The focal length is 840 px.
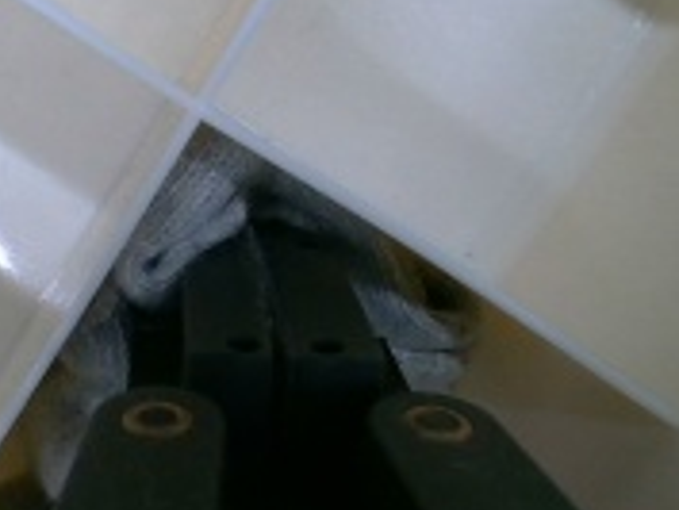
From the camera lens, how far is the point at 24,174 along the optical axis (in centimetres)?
11.8

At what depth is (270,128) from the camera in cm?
12.4

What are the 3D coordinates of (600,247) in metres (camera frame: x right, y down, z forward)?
(0.034, -0.001, 0.121)

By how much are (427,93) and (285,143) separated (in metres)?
0.022

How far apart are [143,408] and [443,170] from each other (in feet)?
0.242

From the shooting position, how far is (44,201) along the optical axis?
11.9 centimetres

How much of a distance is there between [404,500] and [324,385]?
1.6cm

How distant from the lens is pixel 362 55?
0.409 feet

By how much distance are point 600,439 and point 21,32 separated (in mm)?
92

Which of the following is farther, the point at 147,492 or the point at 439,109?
the point at 439,109

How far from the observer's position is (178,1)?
0.383ft

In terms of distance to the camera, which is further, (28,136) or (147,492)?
(28,136)

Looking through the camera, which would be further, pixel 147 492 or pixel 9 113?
pixel 9 113

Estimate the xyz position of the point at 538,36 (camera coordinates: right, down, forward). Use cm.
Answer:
(2.8, -3.2, 13.0)

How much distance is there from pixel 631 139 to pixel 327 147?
4.3 cm

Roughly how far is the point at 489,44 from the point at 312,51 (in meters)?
0.026

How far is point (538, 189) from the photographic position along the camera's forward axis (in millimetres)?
135

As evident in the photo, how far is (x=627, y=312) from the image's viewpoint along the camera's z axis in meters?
0.109

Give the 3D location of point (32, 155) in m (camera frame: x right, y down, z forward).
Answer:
(-0.045, -0.015, 0.118)

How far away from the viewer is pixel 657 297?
0.106 meters

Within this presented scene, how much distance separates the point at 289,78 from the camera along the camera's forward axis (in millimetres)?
123
